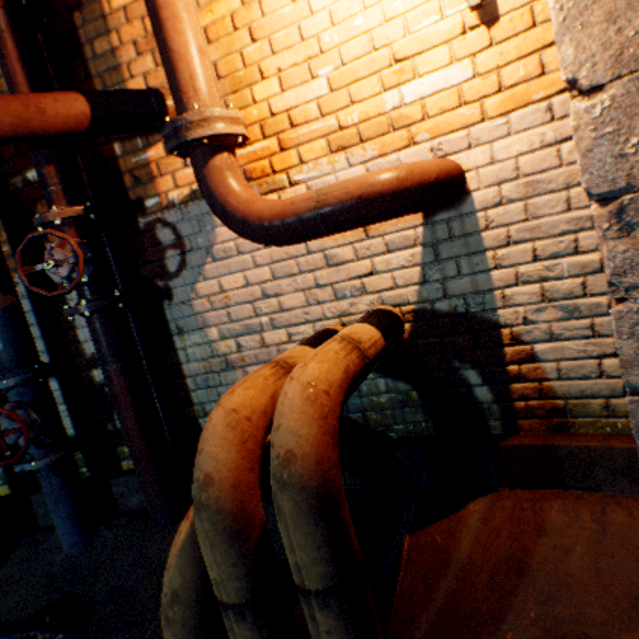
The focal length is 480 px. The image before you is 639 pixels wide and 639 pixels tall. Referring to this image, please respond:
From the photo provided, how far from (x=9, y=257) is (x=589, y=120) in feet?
11.0

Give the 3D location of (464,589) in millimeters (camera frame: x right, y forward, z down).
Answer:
(617, 2008, 1132)

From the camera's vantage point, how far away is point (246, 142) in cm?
262

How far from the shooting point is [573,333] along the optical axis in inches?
79.4

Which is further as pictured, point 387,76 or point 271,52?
point 271,52

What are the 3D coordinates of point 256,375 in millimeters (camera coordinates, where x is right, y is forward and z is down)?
(-235, 1906, 212)

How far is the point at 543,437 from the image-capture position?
2.17m

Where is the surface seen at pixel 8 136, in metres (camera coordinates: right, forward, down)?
(-1.44, 2.40, -0.86)

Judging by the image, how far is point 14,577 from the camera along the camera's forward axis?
317 centimetres

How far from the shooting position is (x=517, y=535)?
80.9 inches

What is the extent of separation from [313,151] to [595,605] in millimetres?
2307

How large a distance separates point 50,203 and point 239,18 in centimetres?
140

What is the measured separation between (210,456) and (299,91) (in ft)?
5.92

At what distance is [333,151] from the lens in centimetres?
242

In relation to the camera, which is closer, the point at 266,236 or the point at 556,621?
the point at 556,621

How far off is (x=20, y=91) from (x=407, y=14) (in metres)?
2.02

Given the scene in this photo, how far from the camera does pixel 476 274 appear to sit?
7.20 ft

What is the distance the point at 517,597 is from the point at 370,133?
83.3 inches

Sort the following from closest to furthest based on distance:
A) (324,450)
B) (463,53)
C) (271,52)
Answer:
1. (324,450)
2. (463,53)
3. (271,52)

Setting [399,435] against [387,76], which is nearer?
[387,76]

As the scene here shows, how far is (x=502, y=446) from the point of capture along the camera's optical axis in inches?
87.9

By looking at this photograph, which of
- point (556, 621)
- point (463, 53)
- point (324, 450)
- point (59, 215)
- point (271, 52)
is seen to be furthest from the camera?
point (59, 215)

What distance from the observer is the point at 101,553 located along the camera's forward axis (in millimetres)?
3081
